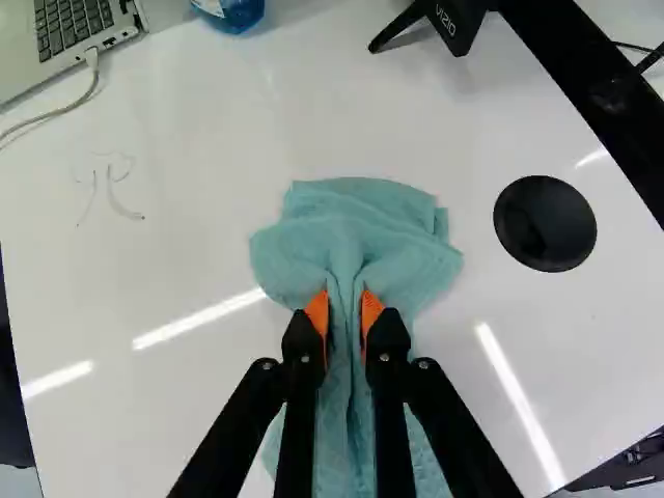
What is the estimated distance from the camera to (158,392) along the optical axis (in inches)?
8.22

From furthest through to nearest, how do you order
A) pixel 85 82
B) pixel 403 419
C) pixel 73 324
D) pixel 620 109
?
pixel 85 82, pixel 620 109, pixel 73 324, pixel 403 419

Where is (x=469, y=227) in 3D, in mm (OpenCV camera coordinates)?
(116, -28, 223)

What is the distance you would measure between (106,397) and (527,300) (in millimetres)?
372

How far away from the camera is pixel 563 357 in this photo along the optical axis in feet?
0.65

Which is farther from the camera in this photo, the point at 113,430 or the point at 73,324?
the point at 73,324

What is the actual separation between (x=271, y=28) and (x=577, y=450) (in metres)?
0.50

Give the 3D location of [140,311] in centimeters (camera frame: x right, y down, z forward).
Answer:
(-18.2, 4.8, 22.3)

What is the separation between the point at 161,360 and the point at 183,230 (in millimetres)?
118

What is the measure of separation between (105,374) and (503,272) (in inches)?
14.18

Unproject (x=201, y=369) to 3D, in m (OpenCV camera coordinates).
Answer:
(-0.119, 0.095, 0.211)

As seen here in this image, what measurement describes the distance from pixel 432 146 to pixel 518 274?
141 mm

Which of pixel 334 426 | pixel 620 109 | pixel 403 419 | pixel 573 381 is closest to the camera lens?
pixel 403 419

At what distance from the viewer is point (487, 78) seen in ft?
0.83

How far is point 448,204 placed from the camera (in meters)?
0.23

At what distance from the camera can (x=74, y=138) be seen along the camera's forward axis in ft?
0.87

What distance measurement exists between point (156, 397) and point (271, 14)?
41.9 cm

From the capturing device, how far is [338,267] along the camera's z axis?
0.19 m

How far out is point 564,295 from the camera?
20.8cm

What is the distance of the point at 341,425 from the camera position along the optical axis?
159 mm

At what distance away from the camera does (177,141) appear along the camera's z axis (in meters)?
0.26

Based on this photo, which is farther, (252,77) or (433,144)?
(252,77)
